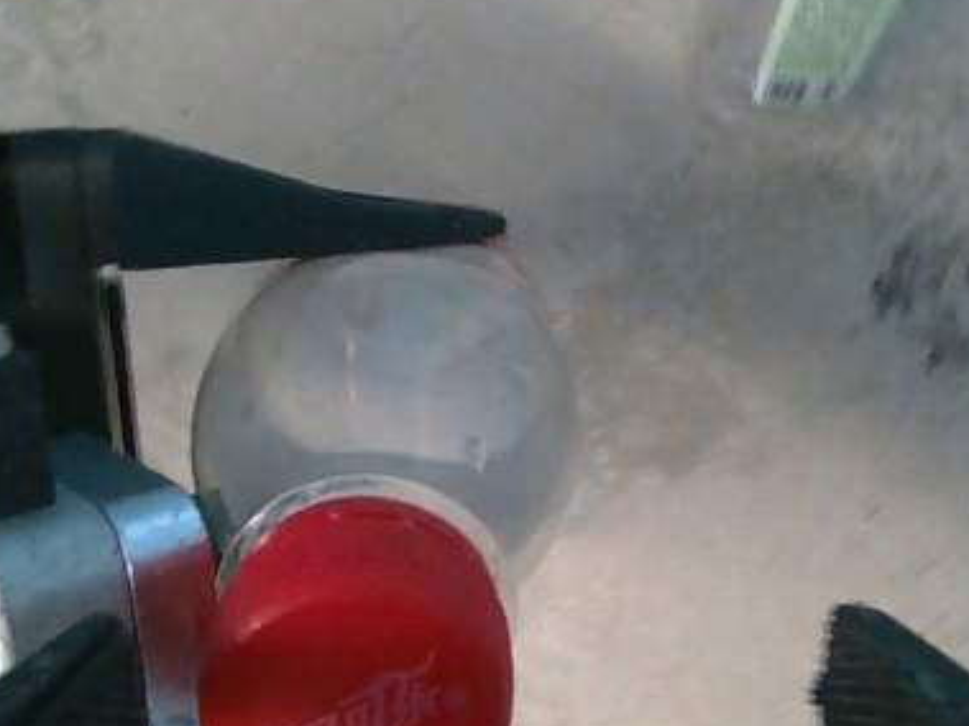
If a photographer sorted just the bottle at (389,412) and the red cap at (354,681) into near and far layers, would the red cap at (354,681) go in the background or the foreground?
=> the foreground
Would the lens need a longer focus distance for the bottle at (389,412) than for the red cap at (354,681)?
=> yes
